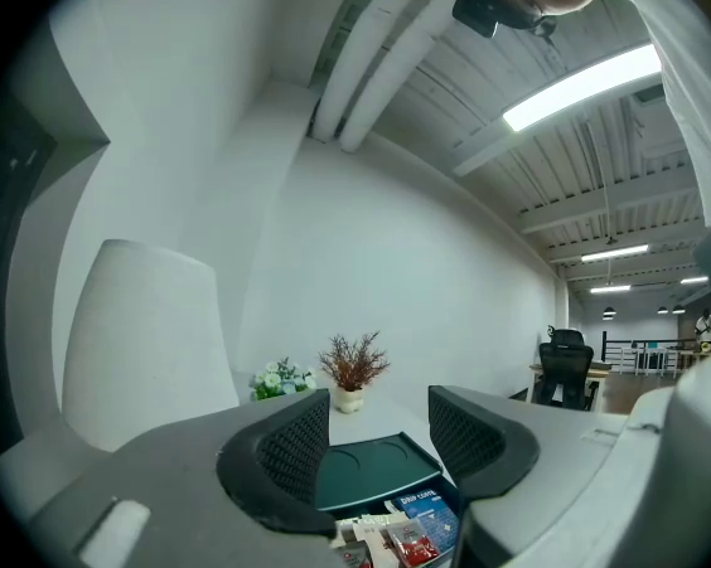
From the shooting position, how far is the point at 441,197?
1.650 meters

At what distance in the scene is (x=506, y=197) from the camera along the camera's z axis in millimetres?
1927

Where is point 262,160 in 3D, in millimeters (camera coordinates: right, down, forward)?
(-522, -678, 905)

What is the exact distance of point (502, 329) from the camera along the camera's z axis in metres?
1.876

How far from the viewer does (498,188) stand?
6.025ft

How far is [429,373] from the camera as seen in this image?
1435 millimetres

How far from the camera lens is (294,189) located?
1162 mm

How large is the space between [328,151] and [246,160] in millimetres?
647

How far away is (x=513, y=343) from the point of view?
1.967 m

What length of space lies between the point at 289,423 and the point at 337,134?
1767 mm

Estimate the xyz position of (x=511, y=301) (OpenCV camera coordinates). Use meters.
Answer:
(2.011, 0.225, 1.993)

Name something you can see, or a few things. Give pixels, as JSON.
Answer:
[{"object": "packets", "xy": [391, 552]}]

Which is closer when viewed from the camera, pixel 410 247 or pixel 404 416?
pixel 404 416

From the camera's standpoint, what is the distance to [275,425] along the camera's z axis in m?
0.065

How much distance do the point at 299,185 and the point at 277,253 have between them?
1.591 ft

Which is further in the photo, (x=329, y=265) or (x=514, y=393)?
(x=514, y=393)

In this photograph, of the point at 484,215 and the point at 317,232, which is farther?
the point at 484,215

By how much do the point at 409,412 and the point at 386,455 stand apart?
365mm
